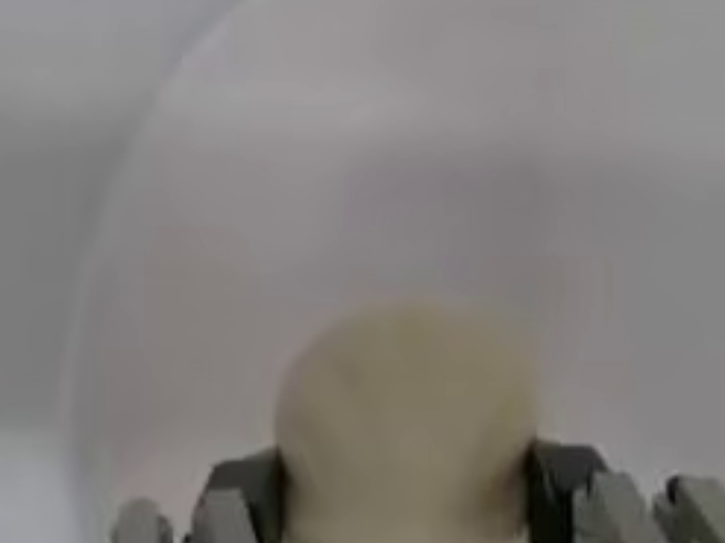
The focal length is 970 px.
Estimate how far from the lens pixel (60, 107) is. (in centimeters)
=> 29.1 cm
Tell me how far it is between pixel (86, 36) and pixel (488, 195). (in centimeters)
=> 13.3 cm
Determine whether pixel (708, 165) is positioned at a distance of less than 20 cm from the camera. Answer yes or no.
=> no
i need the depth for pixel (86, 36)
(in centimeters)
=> 29.2 cm
